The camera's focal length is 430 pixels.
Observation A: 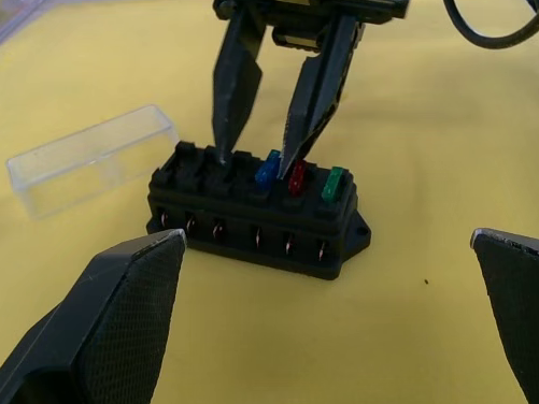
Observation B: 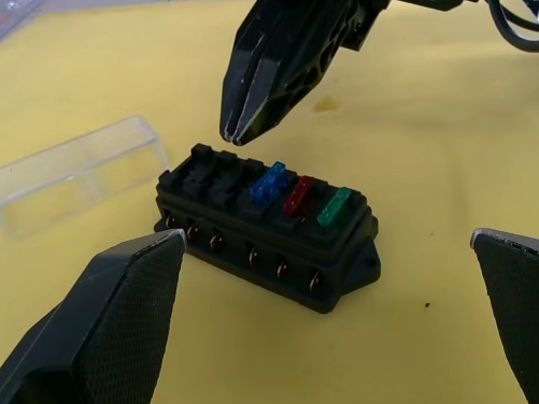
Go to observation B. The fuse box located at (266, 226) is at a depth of 6.2 inches.
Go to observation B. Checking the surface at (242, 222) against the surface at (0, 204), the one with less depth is the surface at (242, 222).
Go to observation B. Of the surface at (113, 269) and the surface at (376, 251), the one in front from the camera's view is the surface at (113, 269).
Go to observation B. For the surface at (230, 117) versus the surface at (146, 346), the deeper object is the surface at (230, 117).
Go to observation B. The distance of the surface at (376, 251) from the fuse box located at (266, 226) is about 1.8 inches.
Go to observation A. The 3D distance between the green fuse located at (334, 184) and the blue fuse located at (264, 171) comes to 1.2 inches.
